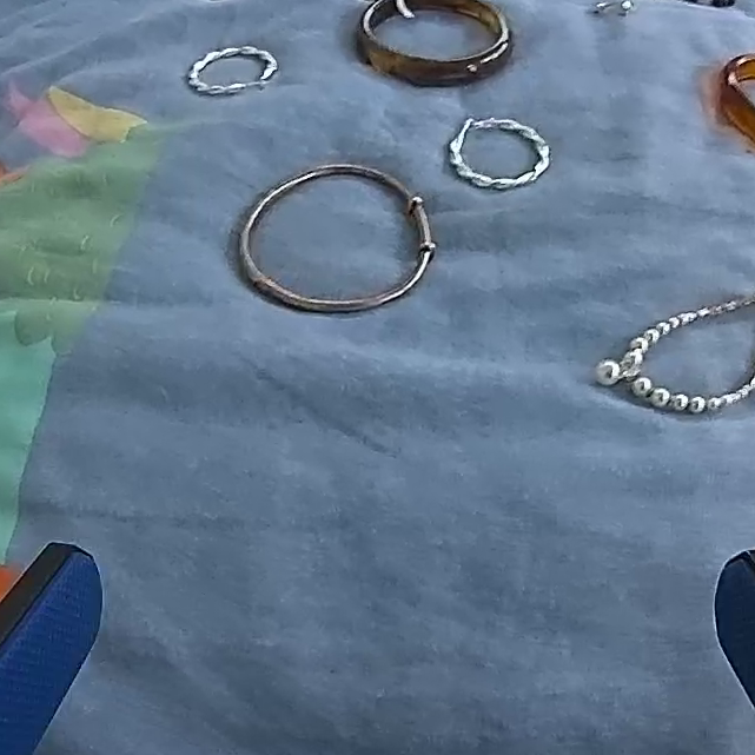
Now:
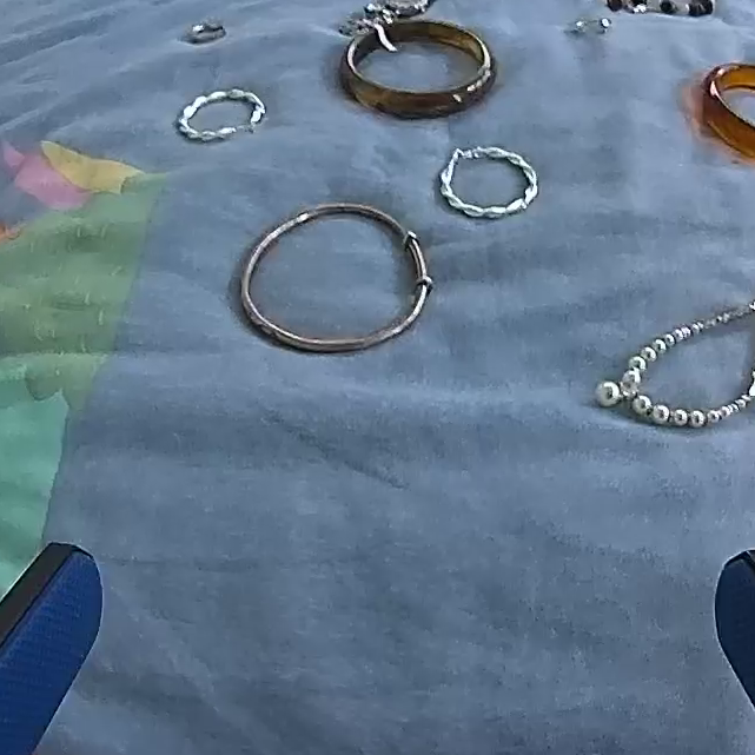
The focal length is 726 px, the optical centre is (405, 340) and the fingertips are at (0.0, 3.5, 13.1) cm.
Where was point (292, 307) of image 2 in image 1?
[291, 265]
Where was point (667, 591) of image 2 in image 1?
[659, 579]
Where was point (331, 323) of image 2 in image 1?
[329, 283]
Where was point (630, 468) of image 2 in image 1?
[627, 450]
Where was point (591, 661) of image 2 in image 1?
[577, 647]
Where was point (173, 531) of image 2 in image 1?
[155, 486]
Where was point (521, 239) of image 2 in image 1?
[528, 212]
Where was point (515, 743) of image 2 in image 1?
[493, 727]
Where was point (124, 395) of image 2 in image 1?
[112, 343]
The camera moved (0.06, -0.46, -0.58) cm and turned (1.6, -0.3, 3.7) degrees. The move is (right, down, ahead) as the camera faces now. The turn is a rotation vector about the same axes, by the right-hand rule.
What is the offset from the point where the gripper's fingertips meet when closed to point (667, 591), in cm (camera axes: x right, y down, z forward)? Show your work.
Match in image 1: (659, 579)
Lens distortion: too large to triangulate
Depth by eye ≈ 18.0 cm
Right of the camera ≈ 7.1 cm
Down from the camera ≈ 6.8 cm
Offset = (right, down, depth) - fingertips = (7.1, 6.8, 18.0) - (0.0, 3.5, 13.1) = (7.1, 3.3, 4.9) cm
Would the fingertips close on that exact spot? no
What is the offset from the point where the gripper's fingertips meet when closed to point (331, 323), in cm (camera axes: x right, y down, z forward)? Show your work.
Match in image 1: (329, 283)
Lens distortion: small
Corrected for the turn = (329, 283) rotated by (-1.6, 0.3, -3.7) degrees = (330, 308)
Parallax in y = 308 - 323 = -15 px
Pixels from centre = 308 - 340 = -32 px
Depth = (focal length × move down - pixels from centre × move ahead) / parallax = (726 × (-0.46) - (-32) × (-0.58)) / (-15) = (-333.96 - 18.56) / (-15) = -352.52 / (-15) = 23.5 cm
Right of the camera = (x - centre x) × depth / focal length = (331 - 405) × 23.5 / 726 = -2.4 cm
Down from the camera = (y - centre y) × depth / focal length = (323 - 340) × 23.5 / 726 = -0.6 cm
Offset = (right, down, depth) - fingertips = (-2.4, -0.6, 23.5) - (0.0, 3.5, 13.1) = (-2.4, -4.1, 10.4) cm
Would the fingertips close on that exact spot? no
